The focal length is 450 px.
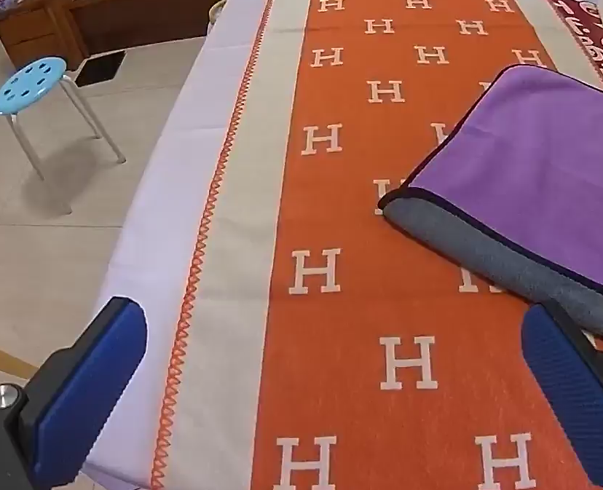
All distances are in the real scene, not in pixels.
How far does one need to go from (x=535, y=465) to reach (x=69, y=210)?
67.81 inches

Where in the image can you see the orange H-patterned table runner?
[367,337]

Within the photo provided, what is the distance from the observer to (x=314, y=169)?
0.481 metres

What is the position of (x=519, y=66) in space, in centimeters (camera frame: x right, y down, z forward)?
(30.1, -23.8, 52.8)

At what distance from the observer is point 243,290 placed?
40.9cm

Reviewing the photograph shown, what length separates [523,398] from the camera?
12.30 inches

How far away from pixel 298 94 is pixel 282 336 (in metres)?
0.328

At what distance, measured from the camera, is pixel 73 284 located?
140.0cm

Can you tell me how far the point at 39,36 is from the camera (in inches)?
78.88

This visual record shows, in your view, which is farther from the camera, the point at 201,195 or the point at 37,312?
the point at 37,312

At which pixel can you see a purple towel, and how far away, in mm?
(550, 183), 416 mm

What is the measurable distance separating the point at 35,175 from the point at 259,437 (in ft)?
6.159

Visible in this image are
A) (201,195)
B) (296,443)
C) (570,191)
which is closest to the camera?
(296,443)

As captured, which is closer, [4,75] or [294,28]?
[294,28]

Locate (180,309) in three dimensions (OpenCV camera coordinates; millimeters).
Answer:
(-112, 62, 406)

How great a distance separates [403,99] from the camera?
1.736 ft

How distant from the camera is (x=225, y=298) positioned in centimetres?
40.6

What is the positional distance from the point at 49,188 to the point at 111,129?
1.281 ft

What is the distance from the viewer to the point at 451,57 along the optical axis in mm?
569
